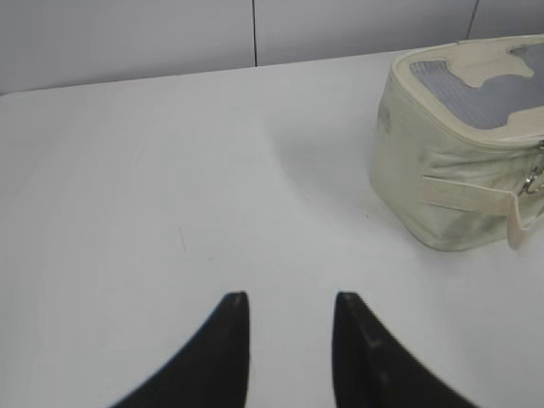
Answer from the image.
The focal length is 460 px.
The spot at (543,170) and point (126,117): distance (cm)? 48.4 centimeters
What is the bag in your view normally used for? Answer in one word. Carrying
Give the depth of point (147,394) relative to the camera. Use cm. 7.4 centimeters
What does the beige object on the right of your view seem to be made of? It seems to be made of fabric.
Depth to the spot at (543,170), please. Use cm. 37.7 centimeters
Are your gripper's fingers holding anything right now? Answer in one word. No
